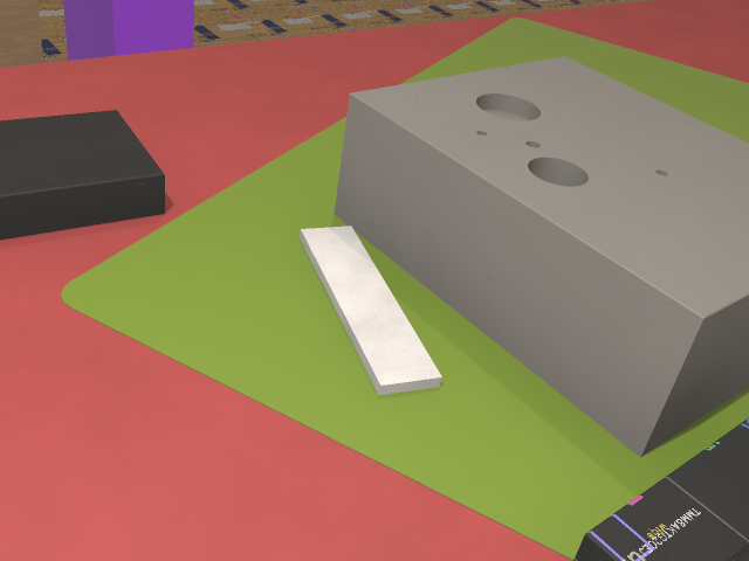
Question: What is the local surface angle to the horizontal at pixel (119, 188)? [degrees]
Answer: 90

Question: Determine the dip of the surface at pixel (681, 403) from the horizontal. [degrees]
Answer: 90

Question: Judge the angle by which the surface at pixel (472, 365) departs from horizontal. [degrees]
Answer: 0

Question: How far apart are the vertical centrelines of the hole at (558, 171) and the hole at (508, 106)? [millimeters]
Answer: 69

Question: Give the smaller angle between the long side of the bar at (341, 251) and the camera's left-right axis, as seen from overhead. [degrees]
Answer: 70

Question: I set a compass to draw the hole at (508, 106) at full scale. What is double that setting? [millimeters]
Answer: 33

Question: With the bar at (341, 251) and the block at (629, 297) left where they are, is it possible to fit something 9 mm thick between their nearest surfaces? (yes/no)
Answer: No.

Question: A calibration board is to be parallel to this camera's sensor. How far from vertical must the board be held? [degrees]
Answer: 34

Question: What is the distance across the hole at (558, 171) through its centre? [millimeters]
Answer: 27

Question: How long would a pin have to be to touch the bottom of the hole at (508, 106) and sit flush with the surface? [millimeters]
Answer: 9

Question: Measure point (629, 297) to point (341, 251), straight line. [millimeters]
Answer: 149

